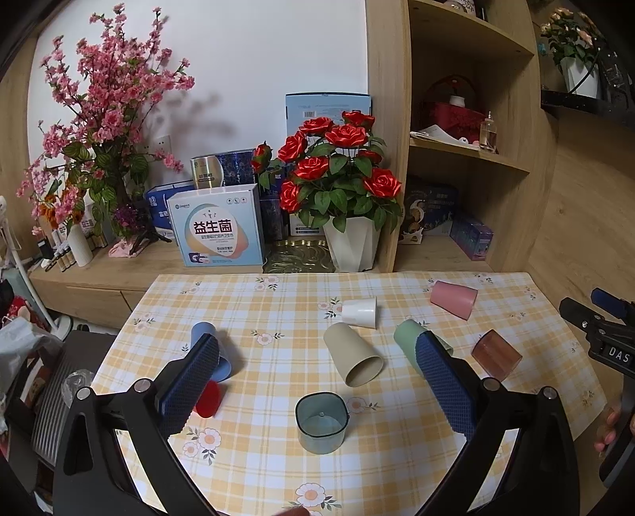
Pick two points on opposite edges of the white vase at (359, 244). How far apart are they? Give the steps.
Physical span ≈ 12.9 cm
Edge pixels: (328, 244), (377, 244)
Span in the image = 377 - 328 = 49 px
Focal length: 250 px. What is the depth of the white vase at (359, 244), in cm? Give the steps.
Distance from the camera = focal length · physical span / span in the image = 250 · 12.9 / 49 = 65.8 cm
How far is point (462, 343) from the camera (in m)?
0.428
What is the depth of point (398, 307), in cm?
53.2
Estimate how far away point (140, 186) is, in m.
0.819
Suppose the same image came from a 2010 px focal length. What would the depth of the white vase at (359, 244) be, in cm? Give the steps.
Distance from the camera = focal length · physical span / span in the image = 2010 · 12.9 / 49 = 529.2 cm
